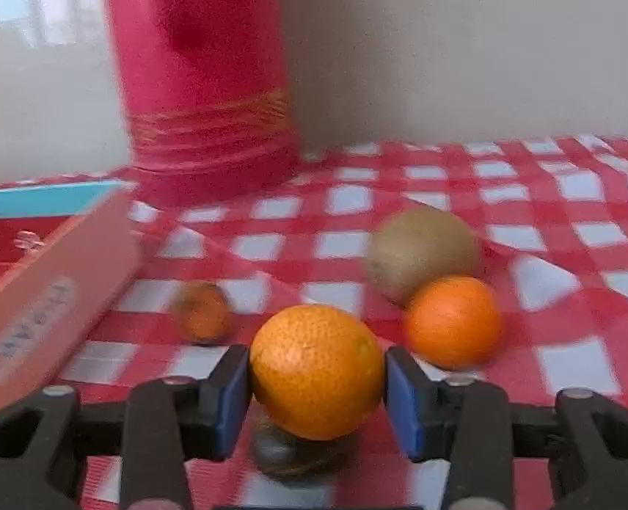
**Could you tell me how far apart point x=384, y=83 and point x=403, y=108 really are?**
Approx. 1.2 in.

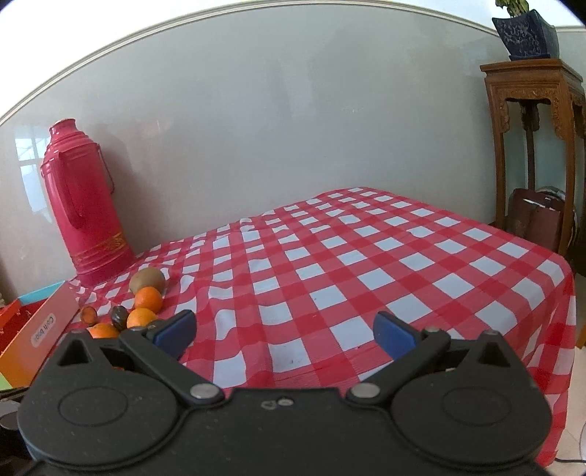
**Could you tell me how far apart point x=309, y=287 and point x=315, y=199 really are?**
Approx. 15.1 in.

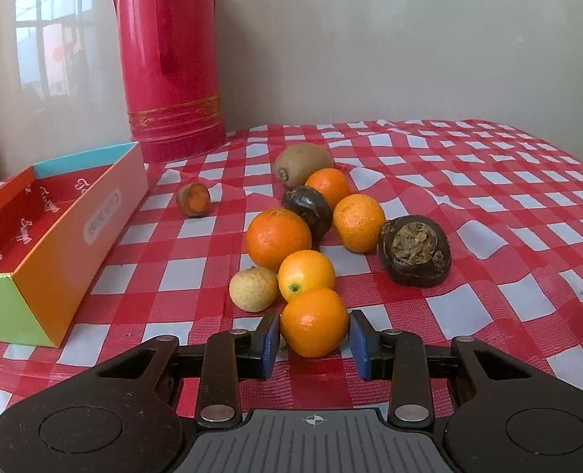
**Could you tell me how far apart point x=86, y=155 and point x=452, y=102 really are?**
Approx. 24.8 in.

